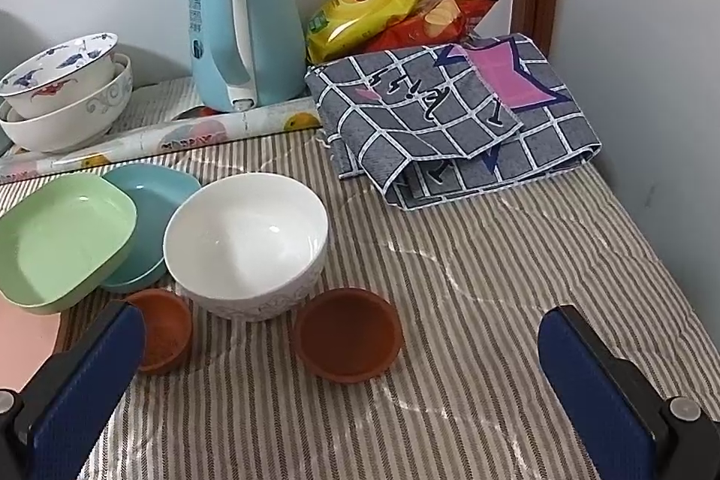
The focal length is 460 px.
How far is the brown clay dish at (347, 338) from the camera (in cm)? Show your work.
True size ~ 7.3 cm
Opposite edges: (292, 335), (402, 335)
Size in pixels = 402 - 292 = 110 px
Distance = focal length * true size / size in pixels = 460 * 7.3 / 110 = 30.5 cm
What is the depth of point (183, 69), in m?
0.65
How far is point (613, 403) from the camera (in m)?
0.07
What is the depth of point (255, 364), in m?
0.30
